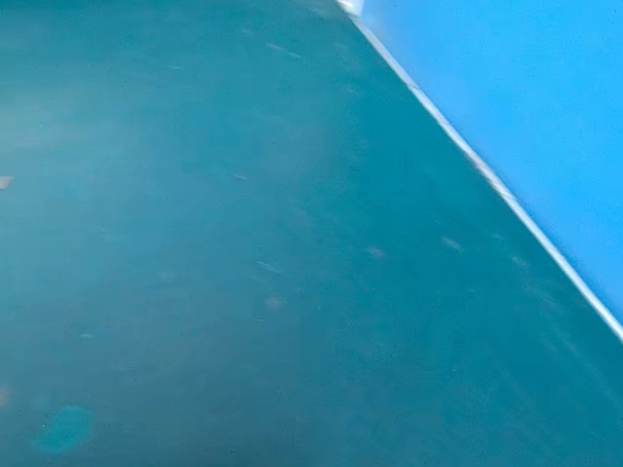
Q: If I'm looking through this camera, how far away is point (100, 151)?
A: About 0.253 metres from the camera.
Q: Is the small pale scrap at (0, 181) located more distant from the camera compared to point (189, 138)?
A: No
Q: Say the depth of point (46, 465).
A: Its depth is about 0.158 metres.
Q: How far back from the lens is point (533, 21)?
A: Roughly 0.342 metres.
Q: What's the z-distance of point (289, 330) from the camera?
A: Maybe 0.216 metres.
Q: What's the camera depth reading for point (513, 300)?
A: About 0.255 metres from the camera.
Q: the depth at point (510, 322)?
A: The camera is 0.247 metres from point (510, 322).
